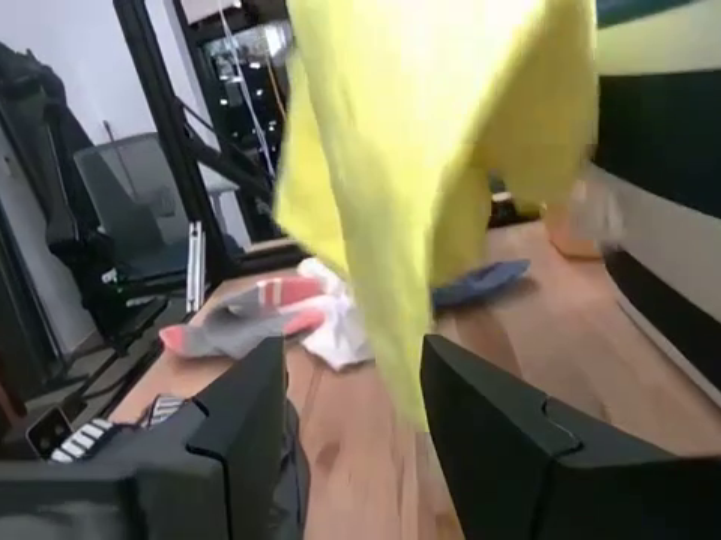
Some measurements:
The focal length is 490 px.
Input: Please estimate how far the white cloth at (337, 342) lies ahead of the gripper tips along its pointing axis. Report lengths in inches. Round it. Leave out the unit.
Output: 13
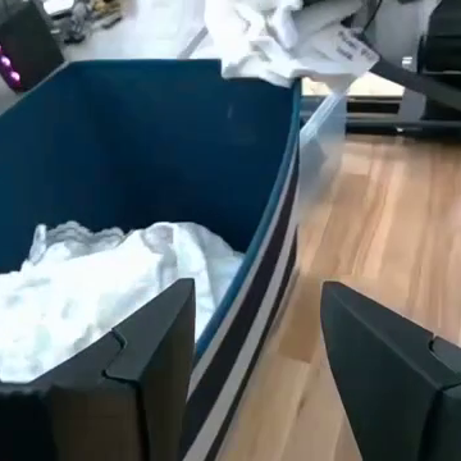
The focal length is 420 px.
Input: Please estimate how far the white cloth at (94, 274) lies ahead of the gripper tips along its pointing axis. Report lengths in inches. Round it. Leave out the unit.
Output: 8
